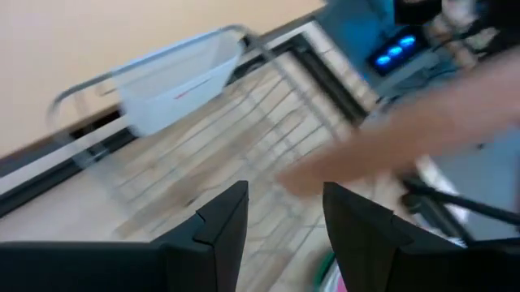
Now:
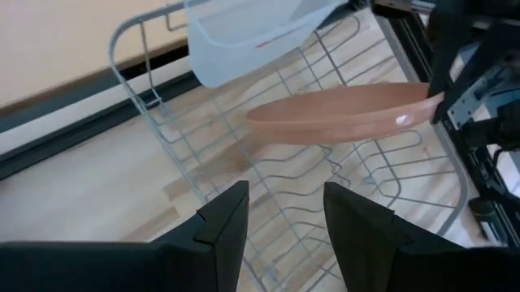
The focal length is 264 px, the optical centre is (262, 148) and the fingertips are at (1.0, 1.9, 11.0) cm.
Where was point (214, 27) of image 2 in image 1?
[138, 88]
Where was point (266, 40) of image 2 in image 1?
[183, 92]
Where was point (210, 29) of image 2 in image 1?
[133, 90]
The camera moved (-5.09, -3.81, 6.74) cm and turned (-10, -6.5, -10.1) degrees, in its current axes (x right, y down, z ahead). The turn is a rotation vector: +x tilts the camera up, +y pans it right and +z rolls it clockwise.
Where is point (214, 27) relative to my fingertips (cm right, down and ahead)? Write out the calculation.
Match in image 1: (138, 88)
Lens distortion: small
Corrected for the turn = (138, 88) rotated by (10, 6.5, 10.1) degrees = (183, 22)
Parallax in x = 183 - 214 = -31 px
Pixels from centre = 183 - 262 = -79 px
Depth = (focal length * move right - pixels from centre * move ahead) / parallax = (264 * (-5.09) - (-79) * 6.74) / (-31) = (-1343.76 - (-532.46)) / (-31) = -811.3 / (-31) = 26.2 cm
Right of the camera = (x - centre x) * depth / focal length = (214 - 262) * 26.2 / 264 = -4.8 cm
Down from the camera = (y - centre y) * depth / focal length = (27 - 148) * 26.2 / 264 = -12.0 cm
Offset = (right, down, depth) - fingertips = (-4.8, -12.0, 26.2) - (1.0, 1.9, 11.0) = (-5.8, -13.9, 15.2) cm
Between the fingers? no
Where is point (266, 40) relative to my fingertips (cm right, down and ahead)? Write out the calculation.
Match in image 1: (183, 92)
Lens distortion: small
Corrected for the turn = (183, 92) rotated by (10, 6.5, 10.1) degrees = (226, 33)
Parallax in x = 226 - 266 = -40 px
Pixels from centre = 226 - 262 = -36 px
Depth = (focal length * move right - pixels from centre * move ahead) / parallax = (264 * (-5.09) - (-36) * 6.74) / (-40) = (-1343.76 - (-242.64)) / (-40) = -1101.12 / (-40) = 27.5 cm
Right of the camera = (x - centre x) * depth / focal length = (266 - 262) * 27.5 / 264 = 0.4 cm
Down from the camera = (y - centre y) * depth / focal length = (40 - 148) * 27.5 / 264 = -11.2 cm
Offset = (right, down, depth) - fingertips = (0.4, -11.2, 27.5) - (1.0, 1.9, 11.0) = (-0.6, -13.1, 16.5) cm
Between the fingers? no
